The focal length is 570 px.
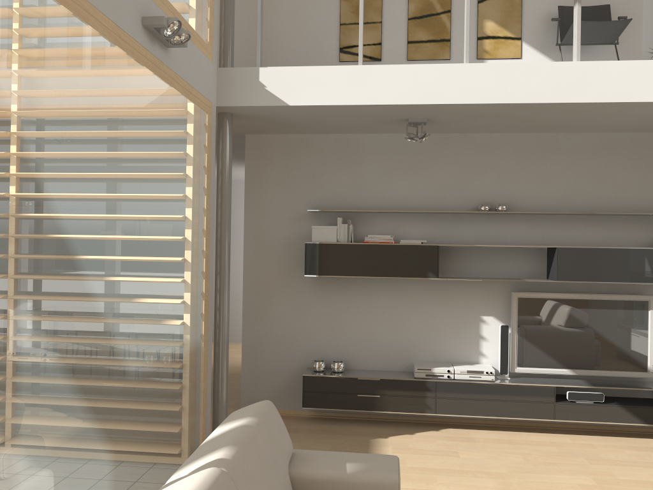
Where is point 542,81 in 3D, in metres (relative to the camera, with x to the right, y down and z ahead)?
(1.58, -1.20, 4.13)

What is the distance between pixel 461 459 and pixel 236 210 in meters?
6.06

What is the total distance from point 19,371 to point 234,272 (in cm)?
731

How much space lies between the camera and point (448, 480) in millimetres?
3969

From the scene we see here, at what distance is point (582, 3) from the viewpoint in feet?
16.9

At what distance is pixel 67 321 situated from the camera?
2.41m

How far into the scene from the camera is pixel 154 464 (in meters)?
3.34

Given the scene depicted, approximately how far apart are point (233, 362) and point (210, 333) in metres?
3.64

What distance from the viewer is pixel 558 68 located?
4.12 metres

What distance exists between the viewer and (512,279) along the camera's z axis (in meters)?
4.94

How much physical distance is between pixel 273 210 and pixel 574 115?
275cm

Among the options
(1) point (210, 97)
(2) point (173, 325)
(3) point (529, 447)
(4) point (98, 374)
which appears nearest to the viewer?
(4) point (98, 374)

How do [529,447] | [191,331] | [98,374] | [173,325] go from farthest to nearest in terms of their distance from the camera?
[529,447], [191,331], [173,325], [98,374]

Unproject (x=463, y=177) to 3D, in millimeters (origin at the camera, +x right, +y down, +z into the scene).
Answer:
(1281, -627, 5271)

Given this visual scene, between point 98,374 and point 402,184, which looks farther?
point 402,184

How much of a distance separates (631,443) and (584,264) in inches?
61.4

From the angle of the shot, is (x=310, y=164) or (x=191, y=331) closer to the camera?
(x=191, y=331)

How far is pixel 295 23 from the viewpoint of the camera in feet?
17.9

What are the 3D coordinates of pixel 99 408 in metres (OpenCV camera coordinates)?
(-1.08, 0.78, 2.69)

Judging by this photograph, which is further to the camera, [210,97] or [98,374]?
[210,97]

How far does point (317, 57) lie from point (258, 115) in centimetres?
113

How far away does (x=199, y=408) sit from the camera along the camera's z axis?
4.13 metres

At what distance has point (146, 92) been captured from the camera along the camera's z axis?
3147 mm
